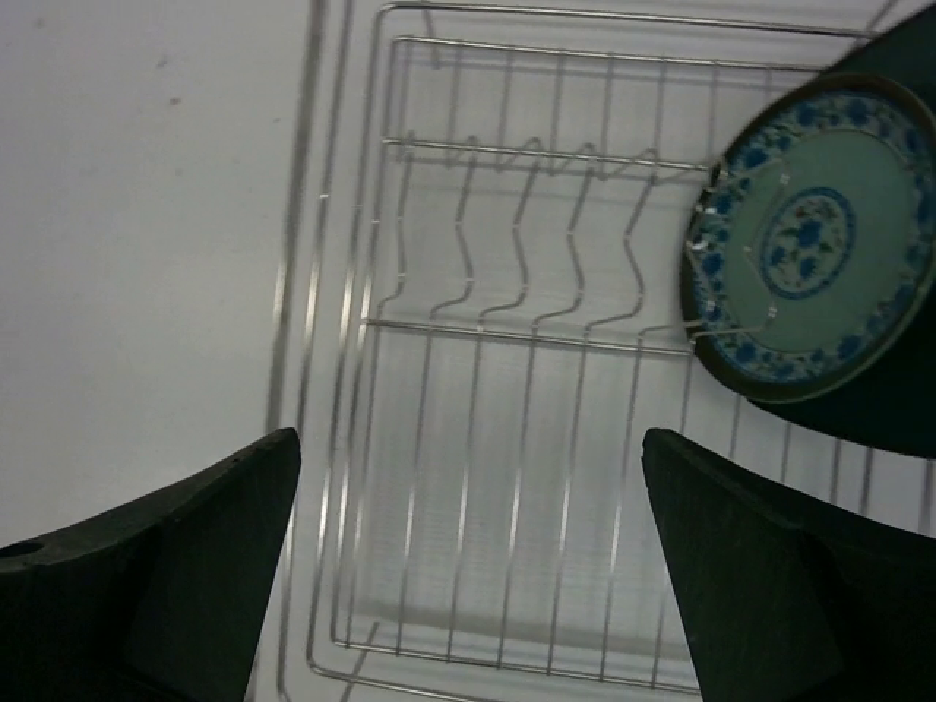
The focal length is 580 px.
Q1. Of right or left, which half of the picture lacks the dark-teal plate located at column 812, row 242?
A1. left

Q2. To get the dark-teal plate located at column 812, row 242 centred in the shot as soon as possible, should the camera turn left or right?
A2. right

